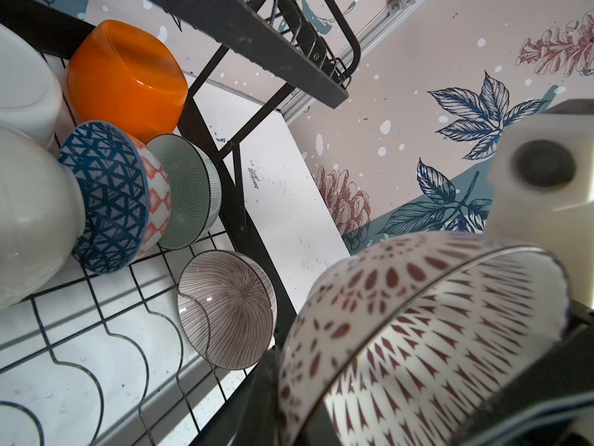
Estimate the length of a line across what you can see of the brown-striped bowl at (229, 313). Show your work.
True span ≈ 11.6 cm
Edge pixels: (222, 368), (230, 250)
Span in the image = √((230 − 222)² + (368 − 250)²) = 118 px
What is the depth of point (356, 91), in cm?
73.1
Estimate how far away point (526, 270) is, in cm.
8.4
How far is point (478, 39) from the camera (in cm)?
57.0
